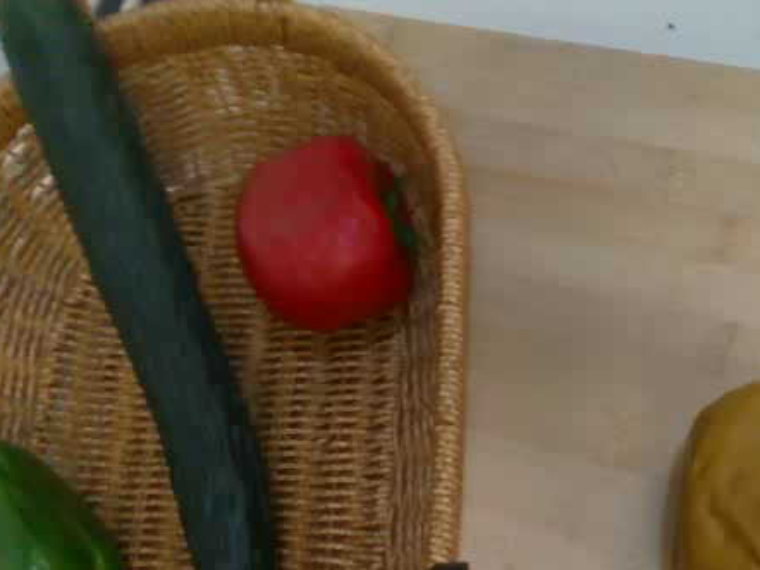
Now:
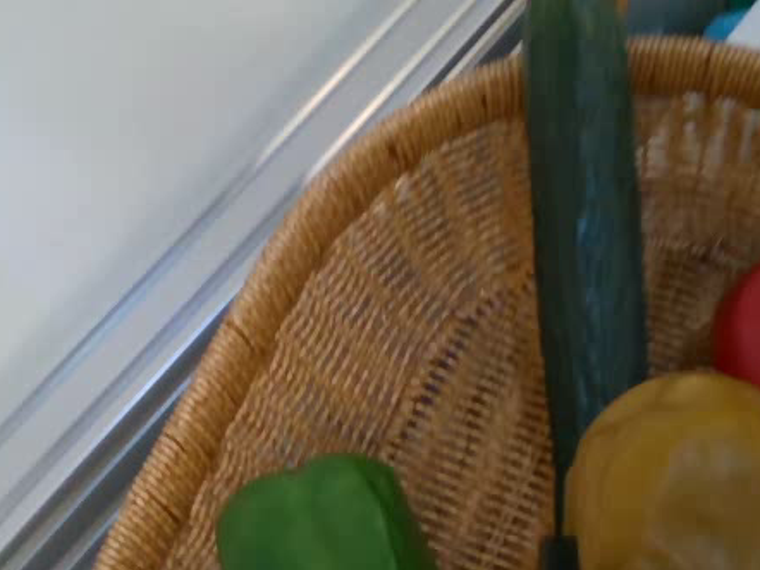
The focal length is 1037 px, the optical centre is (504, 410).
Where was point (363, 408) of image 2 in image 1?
[6, 409]
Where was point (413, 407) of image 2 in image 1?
[49, 392]
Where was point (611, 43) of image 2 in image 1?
[63, 30]
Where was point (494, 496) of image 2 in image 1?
[133, 440]
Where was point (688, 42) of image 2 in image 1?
[149, 7]
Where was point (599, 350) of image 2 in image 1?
[137, 284]
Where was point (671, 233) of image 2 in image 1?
[225, 171]
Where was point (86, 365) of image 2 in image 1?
out of view
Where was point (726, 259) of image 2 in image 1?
hidden
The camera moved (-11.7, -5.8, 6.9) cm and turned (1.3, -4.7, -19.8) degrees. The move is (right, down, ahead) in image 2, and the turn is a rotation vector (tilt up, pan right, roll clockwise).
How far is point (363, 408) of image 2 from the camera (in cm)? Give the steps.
In image 1: (6, 409)
Lens distortion: small
Corrected for the turn = (6, 409) rotated by (-1.3, 4.7, 19.8) degrees = (130, 283)
Parallax in x = 130 - 363 = -233 px
Pixels from centre = 130 - 504 = -374 px
Depth = (focal length * move right - pixels from centre * move ahead) / parallax = (1037 * (-11.7) - (-374) * 6.9) / (-233) = (-12132.9 - (-2580.6)) / (-233) = -9552.3 / (-233) = 41.0 cm
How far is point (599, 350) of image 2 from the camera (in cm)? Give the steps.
In image 1: (137, 284)
Lens distortion: small
Corrected for the turn = (137, 284) rotated by (-1.3, 4.7, 19.8) degrees = (288, 211)
Parallax in x = 288 - 599 = -311 px
Pixels from centre = 288 - 504 = -216 px
Depth = (focal length * move right - pixels from centre * move ahead) / parallax = (1037 * (-11.7) - (-216) * 6.9) / (-311) = (-12132.9 - (-1490.4)) / (-311) = -10642.5 / (-311) = 34.2 cm
